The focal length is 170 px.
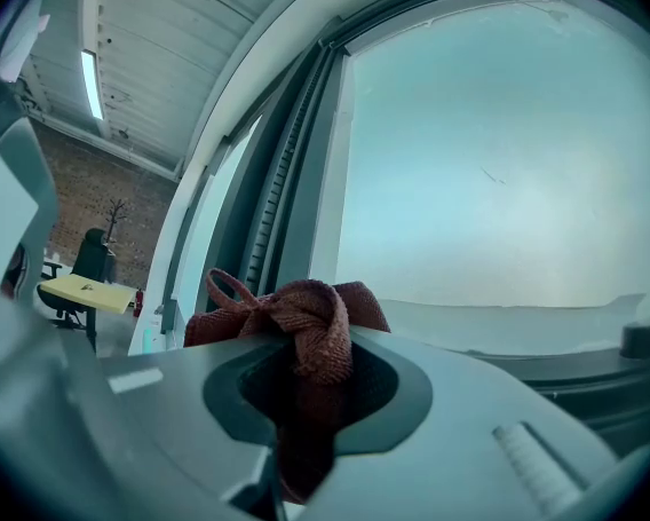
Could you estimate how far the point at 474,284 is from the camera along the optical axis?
0.119 metres

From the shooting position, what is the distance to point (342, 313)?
0.086 metres

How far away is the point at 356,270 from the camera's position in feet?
0.657

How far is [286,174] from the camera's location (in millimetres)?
226

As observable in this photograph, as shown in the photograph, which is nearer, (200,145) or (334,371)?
(334,371)

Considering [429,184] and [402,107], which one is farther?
[402,107]

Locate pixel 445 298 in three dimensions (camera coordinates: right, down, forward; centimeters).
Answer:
(10.4, 3.5, 13.3)

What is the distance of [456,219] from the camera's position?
13.7 cm

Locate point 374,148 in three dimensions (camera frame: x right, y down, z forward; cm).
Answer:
(7.4, -16.3, 21.8)

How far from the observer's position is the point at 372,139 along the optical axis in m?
0.223

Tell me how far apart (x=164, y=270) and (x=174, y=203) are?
3.277ft

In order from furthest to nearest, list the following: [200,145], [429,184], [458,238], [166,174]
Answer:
[166,174] > [200,145] > [429,184] > [458,238]

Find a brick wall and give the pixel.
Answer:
(117, 179)

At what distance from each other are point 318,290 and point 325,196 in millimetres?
208

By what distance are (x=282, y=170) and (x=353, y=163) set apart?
0.109 meters

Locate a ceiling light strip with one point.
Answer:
[90, 84]

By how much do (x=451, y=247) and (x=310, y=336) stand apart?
14.1cm

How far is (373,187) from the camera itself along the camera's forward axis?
20.7cm

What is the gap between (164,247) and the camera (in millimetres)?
1925
